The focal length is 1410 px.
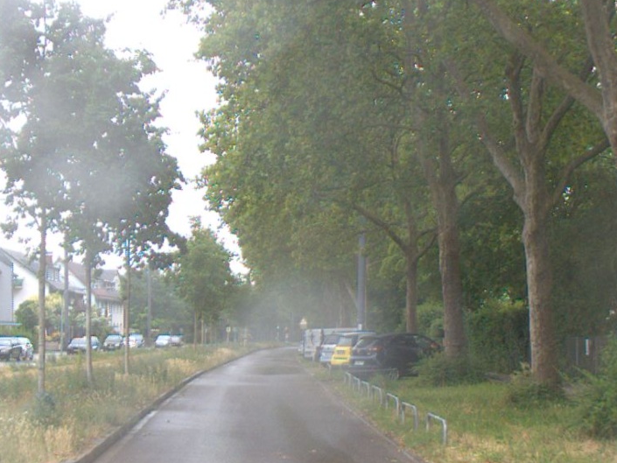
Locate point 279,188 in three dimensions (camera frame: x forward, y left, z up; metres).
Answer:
(48.78, 0.99, 1.40)

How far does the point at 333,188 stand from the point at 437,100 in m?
9.93

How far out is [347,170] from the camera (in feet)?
130

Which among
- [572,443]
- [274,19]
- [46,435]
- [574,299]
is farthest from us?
[574,299]

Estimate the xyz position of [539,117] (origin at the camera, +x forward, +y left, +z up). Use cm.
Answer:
(2943, -475, 222)

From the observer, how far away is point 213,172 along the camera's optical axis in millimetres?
52052

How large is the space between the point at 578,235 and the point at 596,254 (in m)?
0.69

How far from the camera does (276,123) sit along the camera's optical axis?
36.9 meters

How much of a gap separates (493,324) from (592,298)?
41.3 feet

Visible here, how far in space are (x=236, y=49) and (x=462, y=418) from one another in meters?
10.1

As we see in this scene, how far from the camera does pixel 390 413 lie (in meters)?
27.5

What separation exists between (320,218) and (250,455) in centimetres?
3845

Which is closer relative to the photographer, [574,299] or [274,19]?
[274,19]

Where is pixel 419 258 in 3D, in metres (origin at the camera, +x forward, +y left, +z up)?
(52.48, -4.11, -0.96)

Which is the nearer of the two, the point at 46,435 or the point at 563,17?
the point at 46,435

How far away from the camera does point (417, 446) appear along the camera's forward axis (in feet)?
68.0

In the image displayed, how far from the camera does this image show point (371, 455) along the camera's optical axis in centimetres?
1975

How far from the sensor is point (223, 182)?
50.9 meters

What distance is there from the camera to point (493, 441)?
2004 cm

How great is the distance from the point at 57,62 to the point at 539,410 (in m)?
10.9

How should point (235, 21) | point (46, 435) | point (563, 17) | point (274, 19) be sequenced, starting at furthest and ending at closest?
point (235, 21), point (274, 19), point (563, 17), point (46, 435)

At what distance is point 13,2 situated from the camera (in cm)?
1969

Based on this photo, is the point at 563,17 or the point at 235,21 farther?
the point at 235,21
